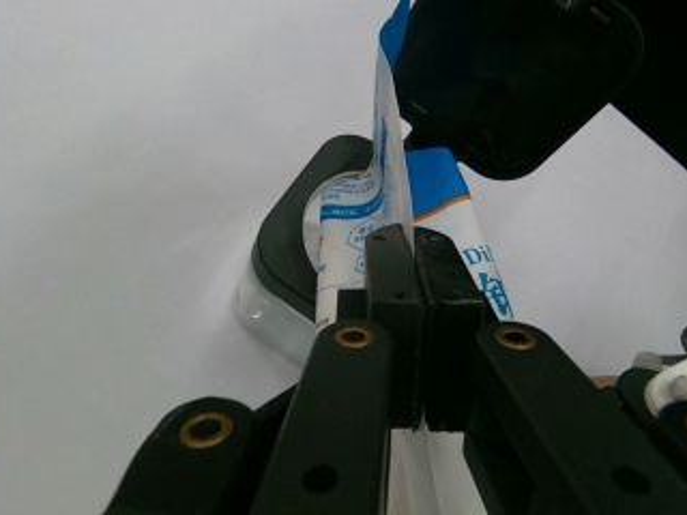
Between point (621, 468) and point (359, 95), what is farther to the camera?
point (359, 95)

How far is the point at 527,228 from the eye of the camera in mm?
312

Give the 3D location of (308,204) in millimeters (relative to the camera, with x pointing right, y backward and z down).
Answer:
(-13, -169, -19)

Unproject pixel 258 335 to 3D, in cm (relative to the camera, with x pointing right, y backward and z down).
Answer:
(-4.1, -22.6, 3.8)

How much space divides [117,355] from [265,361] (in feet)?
0.21

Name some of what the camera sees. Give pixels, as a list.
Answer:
- black-rimmed clear container [275,252]

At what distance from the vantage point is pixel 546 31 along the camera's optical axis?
0.15 metres

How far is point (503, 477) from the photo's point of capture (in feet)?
0.23

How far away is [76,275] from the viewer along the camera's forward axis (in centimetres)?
21.1

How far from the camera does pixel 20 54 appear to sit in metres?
0.24

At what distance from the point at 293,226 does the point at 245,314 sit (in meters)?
0.08

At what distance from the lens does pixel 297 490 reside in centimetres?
4.9

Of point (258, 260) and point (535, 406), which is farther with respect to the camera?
point (258, 260)

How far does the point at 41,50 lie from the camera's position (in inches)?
9.73

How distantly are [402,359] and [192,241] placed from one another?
0.578 ft

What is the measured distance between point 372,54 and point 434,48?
17.2 centimetres

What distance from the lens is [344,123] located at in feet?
0.97
